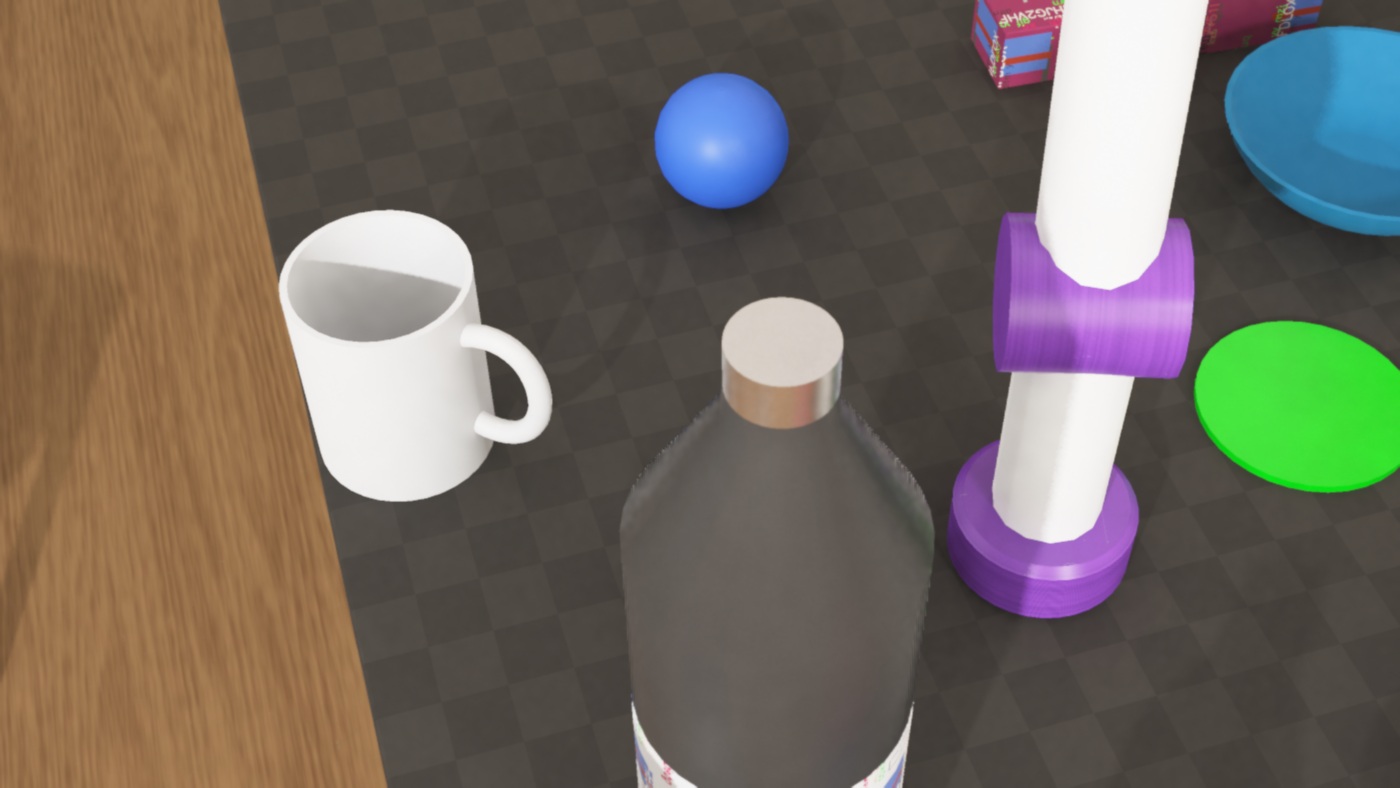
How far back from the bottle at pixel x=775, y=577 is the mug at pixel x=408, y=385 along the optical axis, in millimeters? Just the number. 286
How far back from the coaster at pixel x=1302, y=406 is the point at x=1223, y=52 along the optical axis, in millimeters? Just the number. 173
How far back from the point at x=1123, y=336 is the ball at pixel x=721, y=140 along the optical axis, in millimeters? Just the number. 236
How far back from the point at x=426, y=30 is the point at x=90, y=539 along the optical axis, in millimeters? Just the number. 912
